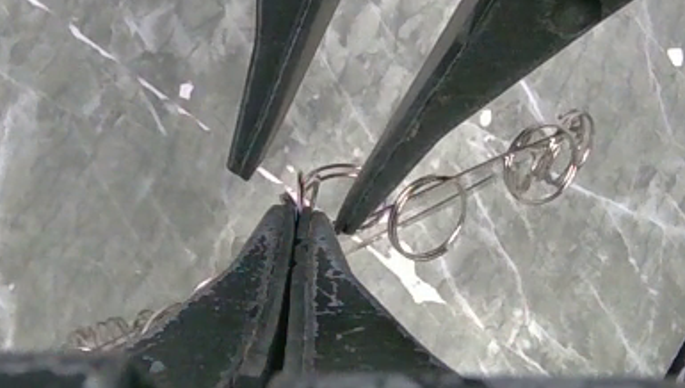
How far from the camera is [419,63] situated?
14.49 inches

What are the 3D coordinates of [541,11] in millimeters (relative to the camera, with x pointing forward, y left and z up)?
(126, -33, 30)

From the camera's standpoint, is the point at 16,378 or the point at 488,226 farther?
the point at 488,226

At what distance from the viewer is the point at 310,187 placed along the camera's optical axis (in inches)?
13.86

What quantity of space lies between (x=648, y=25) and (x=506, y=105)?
0.293 feet

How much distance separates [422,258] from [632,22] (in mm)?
164

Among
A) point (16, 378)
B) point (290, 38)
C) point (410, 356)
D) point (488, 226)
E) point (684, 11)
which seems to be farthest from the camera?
point (684, 11)

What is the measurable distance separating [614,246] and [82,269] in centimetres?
24.2

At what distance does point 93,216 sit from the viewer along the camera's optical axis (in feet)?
1.113

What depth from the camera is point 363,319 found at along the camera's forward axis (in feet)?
0.302

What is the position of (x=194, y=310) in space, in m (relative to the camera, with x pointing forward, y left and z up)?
(0.094, 0.018, -0.014)

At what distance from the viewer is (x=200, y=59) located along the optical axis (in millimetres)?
357

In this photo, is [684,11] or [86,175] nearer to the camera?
[86,175]

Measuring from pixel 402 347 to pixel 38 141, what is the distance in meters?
0.297

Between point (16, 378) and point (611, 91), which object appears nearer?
point (16, 378)

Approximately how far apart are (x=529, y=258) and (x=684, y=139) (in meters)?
0.101

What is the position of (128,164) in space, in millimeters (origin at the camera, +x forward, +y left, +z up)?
(345, 96, 13)

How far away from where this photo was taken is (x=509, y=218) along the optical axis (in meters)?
0.360

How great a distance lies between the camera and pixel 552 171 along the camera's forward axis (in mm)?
366

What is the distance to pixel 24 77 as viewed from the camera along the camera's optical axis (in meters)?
0.346

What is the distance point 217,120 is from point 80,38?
0.246 feet

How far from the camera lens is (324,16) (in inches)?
6.01

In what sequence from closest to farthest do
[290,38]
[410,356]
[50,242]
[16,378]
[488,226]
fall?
[16,378] → [410,356] → [290,38] → [50,242] → [488,226]
